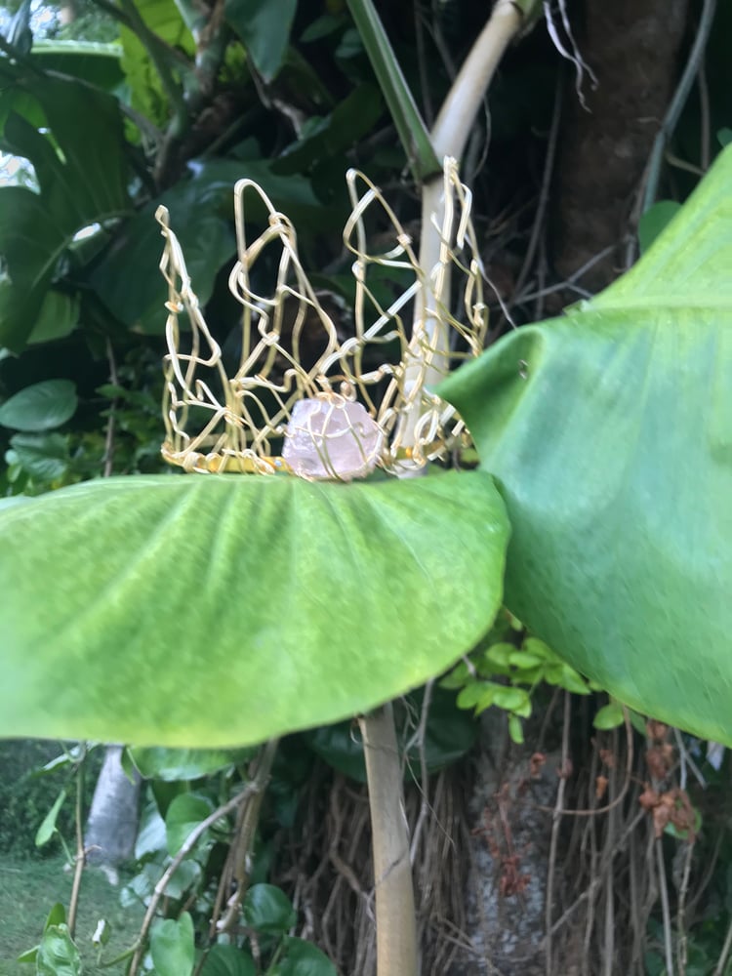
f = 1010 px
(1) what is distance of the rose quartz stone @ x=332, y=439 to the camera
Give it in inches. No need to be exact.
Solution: 20
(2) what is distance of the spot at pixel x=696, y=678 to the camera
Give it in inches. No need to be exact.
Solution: 16
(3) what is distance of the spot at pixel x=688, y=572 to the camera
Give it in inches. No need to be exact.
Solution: 17
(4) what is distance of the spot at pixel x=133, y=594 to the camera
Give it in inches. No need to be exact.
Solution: 15
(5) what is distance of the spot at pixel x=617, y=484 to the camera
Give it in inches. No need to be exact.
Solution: 18
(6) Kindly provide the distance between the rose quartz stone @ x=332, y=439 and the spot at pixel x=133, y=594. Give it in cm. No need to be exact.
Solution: 16
